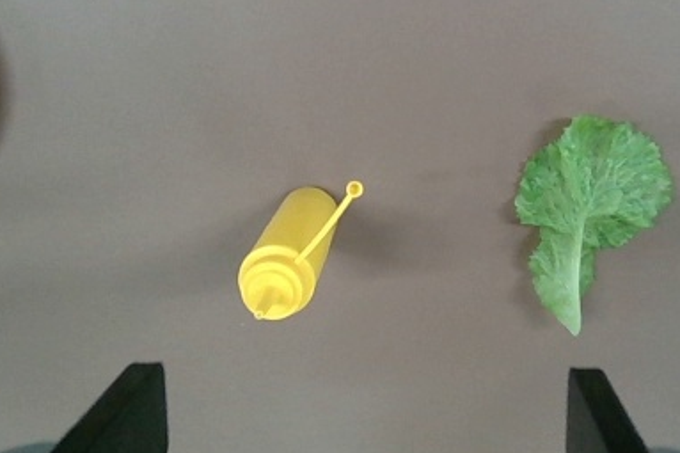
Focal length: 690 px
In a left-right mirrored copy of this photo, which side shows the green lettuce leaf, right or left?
left

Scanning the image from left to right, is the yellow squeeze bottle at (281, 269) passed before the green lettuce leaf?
yes

